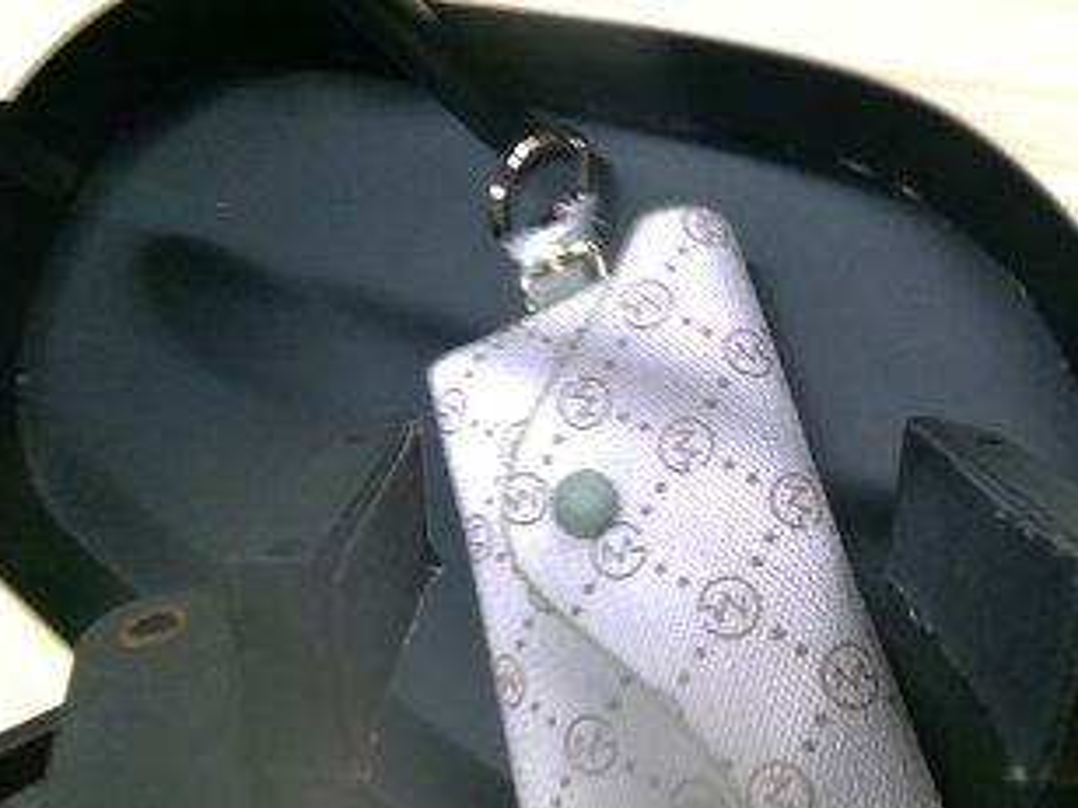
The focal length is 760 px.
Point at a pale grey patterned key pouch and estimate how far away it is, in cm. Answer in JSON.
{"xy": [677, 613], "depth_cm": 10.8}
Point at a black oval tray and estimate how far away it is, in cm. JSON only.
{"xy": [78, 330], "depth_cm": 22.5}
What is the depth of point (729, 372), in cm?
11.8
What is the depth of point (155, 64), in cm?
21.8
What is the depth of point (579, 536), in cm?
11.6
